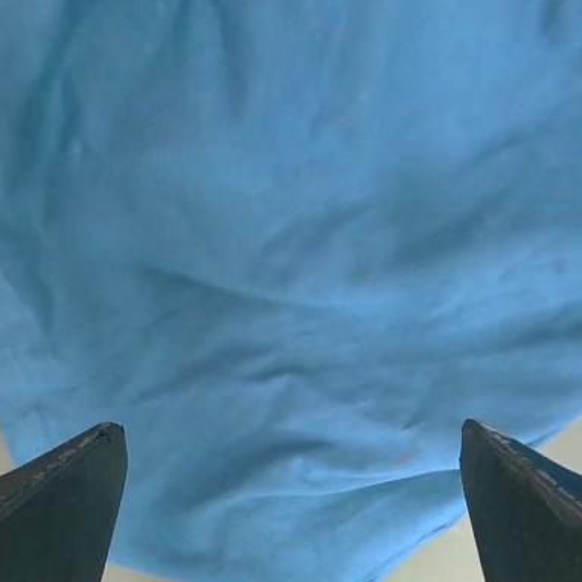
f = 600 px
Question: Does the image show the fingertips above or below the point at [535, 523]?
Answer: In the image, the fingertips are above the point at [535, 523].

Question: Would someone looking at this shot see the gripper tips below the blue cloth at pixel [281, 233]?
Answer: Yes.

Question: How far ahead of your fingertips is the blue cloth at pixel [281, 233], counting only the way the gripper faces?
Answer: Looks like 10.7 centimeters.

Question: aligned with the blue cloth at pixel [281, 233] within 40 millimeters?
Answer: Yes

